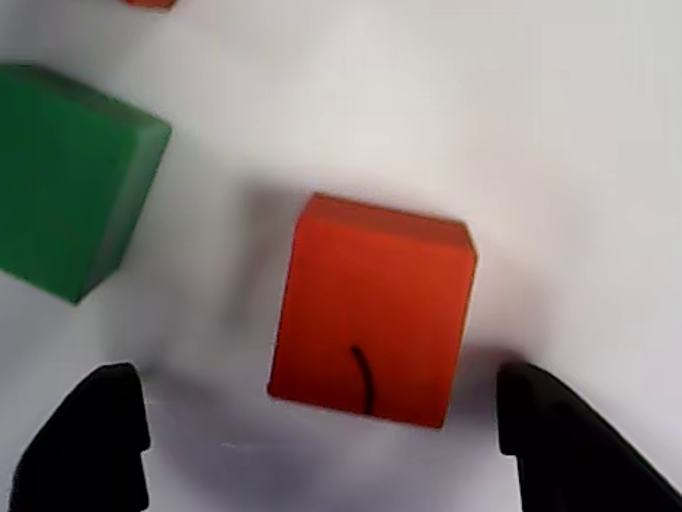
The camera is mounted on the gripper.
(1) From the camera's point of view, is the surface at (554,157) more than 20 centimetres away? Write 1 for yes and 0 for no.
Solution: 0
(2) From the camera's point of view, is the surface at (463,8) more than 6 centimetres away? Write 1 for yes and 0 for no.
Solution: 1
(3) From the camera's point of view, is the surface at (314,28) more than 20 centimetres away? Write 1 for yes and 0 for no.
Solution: 0
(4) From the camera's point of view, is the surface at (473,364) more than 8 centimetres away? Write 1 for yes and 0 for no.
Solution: 1
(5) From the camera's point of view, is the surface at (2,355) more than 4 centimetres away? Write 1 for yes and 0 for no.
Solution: 1
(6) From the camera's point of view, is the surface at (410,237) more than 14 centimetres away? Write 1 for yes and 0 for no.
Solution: 0
